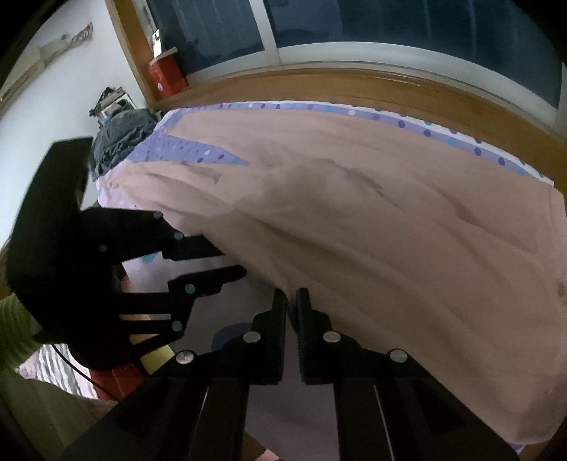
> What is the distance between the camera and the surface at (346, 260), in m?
It's about 0.167 meters away.
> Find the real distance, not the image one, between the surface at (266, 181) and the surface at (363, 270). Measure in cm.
About 14.6 centimeters apart.
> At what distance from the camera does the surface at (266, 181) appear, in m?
I'd estimate 0.241 meters.
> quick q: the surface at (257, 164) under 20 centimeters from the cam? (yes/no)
No.
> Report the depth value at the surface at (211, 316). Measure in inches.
7.0 inches.
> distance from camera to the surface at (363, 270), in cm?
It's about 15.7 centimeters away.
